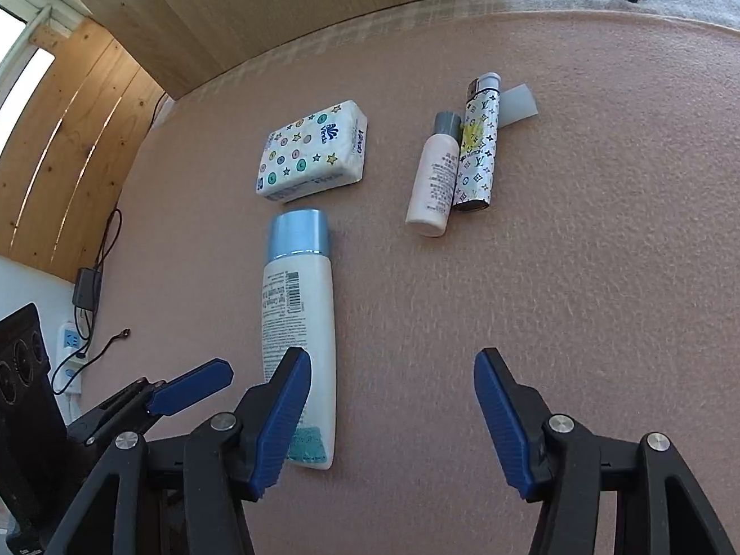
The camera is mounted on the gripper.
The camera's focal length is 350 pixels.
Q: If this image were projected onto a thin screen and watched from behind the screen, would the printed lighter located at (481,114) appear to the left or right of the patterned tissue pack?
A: Left
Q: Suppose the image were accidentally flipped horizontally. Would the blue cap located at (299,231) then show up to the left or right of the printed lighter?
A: Right
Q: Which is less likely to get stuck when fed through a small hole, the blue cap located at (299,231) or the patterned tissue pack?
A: The blue cap
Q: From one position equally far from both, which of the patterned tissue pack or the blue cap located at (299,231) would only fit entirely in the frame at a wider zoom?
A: The patterned tissue pack
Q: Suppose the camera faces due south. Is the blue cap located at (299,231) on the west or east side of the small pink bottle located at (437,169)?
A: East
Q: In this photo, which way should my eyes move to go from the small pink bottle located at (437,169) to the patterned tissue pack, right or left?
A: Left
